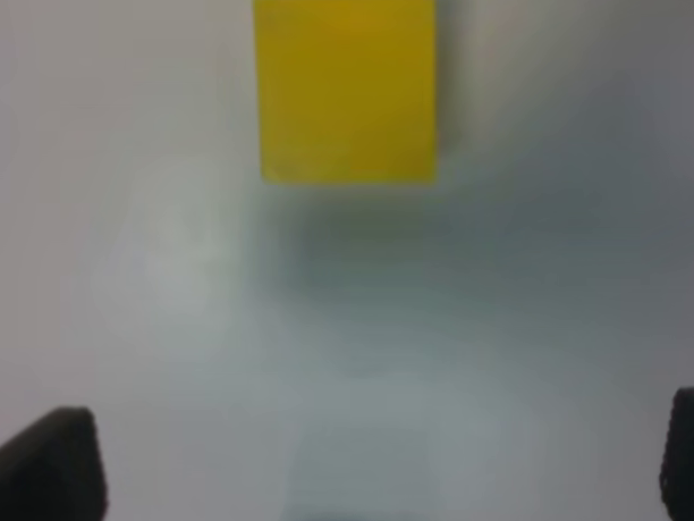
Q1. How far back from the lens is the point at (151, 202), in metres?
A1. 0.172 m

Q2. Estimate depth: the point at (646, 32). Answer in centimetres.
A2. 15.8 cm

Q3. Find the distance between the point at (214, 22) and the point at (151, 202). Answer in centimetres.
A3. 4.6 cm

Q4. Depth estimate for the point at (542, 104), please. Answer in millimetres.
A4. 162 mm

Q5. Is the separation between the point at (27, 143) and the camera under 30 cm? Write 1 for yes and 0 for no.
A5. 1

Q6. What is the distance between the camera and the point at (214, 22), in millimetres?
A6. 163 mm

